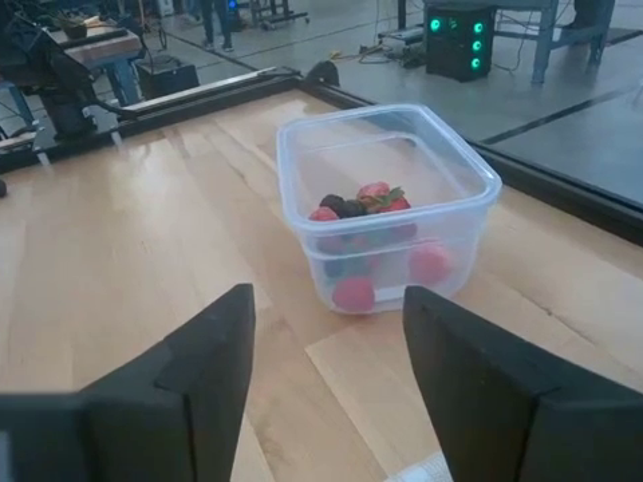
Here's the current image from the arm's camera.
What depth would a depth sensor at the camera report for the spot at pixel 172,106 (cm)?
~72.1 cm
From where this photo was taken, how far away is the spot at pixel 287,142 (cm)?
~33.6 cm
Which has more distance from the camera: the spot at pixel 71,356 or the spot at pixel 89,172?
the spot at pixel 89,172
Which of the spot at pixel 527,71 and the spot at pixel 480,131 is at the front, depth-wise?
the spot at pixel 480,131
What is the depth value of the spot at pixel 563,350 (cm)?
~26.2 cm
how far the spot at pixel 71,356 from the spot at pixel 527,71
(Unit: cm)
~392.4 cm
